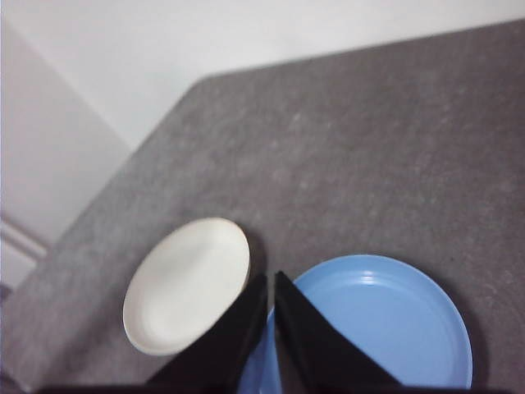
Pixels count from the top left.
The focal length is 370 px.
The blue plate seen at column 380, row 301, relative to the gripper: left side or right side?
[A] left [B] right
B

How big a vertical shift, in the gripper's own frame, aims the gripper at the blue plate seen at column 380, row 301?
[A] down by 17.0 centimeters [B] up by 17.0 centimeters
A

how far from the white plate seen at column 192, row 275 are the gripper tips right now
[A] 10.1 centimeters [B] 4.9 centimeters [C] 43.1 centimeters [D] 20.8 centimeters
C

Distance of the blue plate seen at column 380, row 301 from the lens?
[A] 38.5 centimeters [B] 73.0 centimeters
A

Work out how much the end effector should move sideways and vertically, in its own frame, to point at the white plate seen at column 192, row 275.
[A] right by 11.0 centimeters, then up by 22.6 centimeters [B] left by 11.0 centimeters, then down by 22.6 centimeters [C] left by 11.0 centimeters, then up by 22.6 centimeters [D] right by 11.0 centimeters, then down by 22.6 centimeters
B

